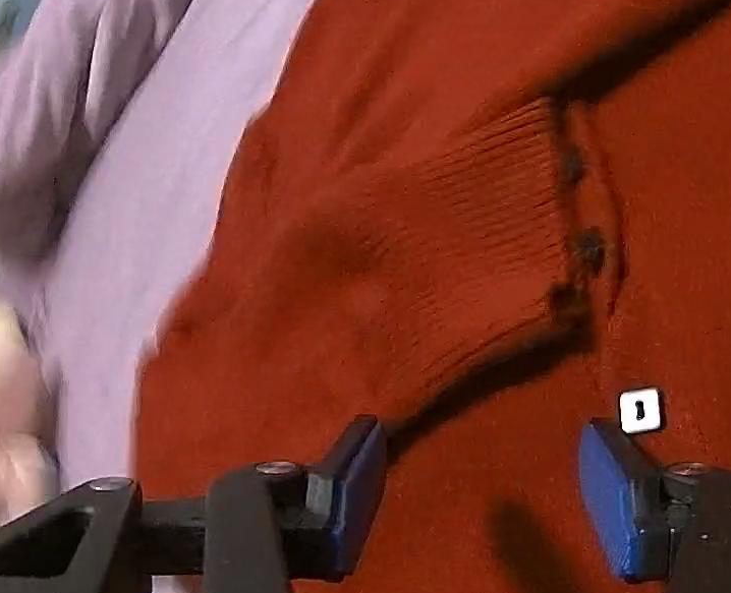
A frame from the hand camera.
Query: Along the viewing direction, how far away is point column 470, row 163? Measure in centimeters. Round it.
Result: approx. 20 centimeters
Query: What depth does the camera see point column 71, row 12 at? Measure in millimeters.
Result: approx. 930 millimeters
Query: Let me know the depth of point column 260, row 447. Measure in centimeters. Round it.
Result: approx. 29 centimeters
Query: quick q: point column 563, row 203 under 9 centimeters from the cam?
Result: no
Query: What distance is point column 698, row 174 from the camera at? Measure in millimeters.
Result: approx. 147 millimeters
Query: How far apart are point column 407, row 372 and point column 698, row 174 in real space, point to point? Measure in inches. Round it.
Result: approx. 4 inches
